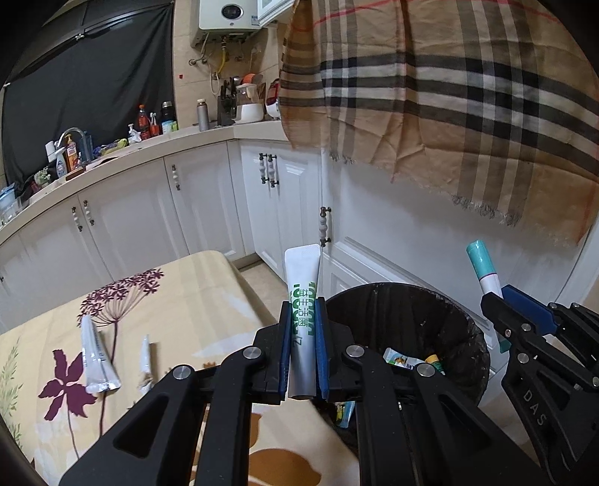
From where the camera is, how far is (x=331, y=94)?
361mm

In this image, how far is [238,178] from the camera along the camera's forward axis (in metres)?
1.027

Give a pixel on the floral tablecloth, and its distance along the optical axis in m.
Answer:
(179,299), 0.249 m

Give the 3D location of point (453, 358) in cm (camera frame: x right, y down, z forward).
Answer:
(24.3, 17.3, 28.0)

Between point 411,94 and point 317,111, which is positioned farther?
point 317,111

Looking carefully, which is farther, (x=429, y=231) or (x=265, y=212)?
(x=265, y=212)

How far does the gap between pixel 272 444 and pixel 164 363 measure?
0.129m

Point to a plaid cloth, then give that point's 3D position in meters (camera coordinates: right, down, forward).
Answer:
(449,94), at (0.189, -0.203, 0.198)

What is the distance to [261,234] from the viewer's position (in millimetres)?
1099

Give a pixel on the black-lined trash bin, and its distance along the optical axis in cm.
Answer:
[468,337], 26.0 cm

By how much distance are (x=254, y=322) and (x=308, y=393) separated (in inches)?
5.84

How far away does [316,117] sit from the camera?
0.436m

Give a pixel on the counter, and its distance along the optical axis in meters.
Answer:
(149, 150), 0.707 meters

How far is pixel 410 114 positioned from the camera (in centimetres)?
26.0

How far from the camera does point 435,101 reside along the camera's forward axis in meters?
0.220

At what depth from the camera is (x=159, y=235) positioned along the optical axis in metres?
0.913

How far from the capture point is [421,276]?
1.370 feet

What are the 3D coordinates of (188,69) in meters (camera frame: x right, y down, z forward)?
(-0.729, -1.158, 0.980)

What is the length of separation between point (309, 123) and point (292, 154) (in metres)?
0.196

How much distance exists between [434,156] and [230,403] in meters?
0.342

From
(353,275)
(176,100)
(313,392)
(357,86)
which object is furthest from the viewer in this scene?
(176,100)
